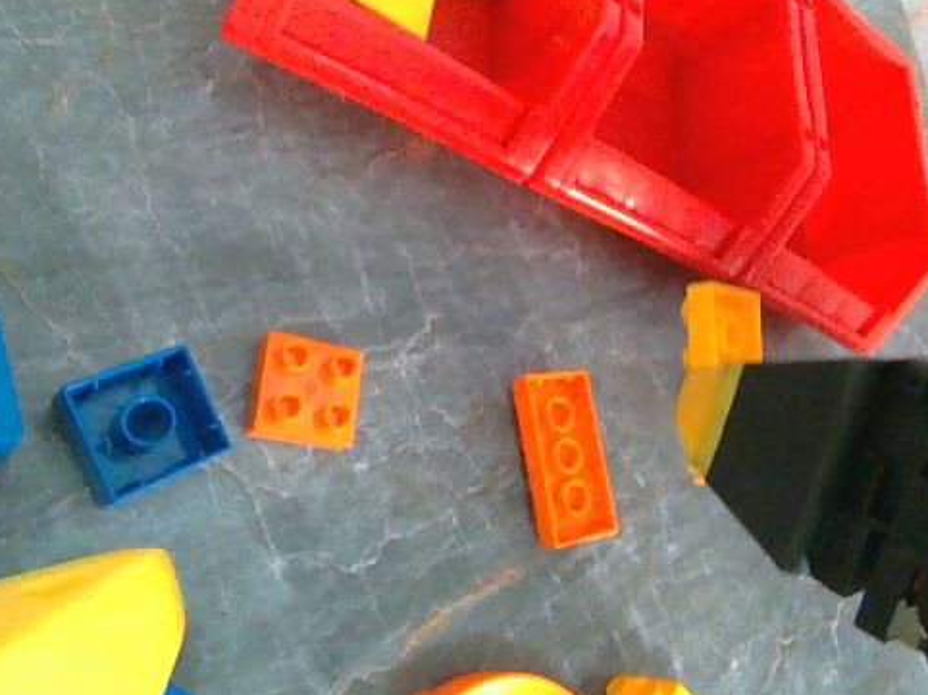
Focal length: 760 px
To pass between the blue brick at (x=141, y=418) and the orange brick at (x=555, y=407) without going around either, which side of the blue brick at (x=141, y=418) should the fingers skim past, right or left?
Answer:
right
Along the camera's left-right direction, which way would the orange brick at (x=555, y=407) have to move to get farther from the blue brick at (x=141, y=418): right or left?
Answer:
right
